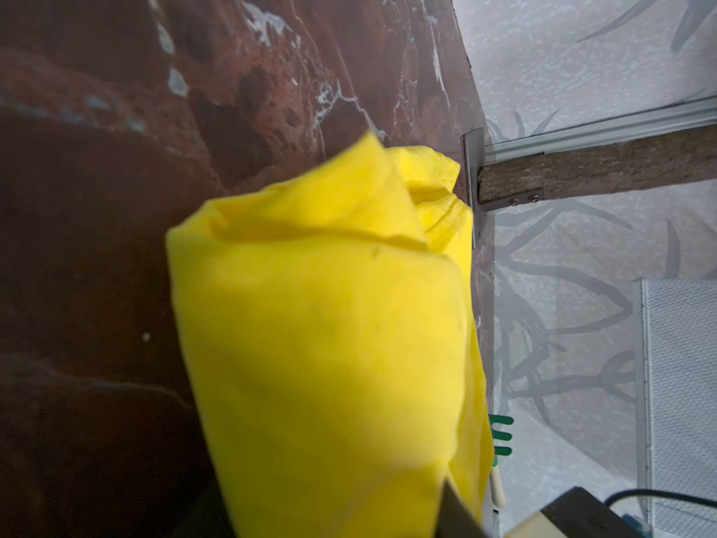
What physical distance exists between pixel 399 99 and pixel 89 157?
0.194 metres

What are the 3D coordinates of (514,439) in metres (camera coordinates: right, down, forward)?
(0.322, 0.333, 0.665)

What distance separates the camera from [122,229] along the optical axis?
6.4cm

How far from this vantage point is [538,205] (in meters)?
0.692

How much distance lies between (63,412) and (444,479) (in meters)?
0.082

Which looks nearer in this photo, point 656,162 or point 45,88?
point 45,88

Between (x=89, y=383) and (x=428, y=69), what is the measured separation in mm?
300

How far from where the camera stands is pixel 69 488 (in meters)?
0.055

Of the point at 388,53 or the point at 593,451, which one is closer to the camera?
the point at 388,53

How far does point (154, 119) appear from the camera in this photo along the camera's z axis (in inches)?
2.77

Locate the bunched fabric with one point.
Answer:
(321, 349)

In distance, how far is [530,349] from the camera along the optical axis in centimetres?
67.1

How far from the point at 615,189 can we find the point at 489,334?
0.285 m

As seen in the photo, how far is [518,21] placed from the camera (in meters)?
0.415

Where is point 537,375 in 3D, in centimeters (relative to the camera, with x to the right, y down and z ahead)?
(36.3, 20.6, 66.1)

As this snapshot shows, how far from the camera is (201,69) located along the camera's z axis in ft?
0.268

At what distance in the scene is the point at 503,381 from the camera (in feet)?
2.249
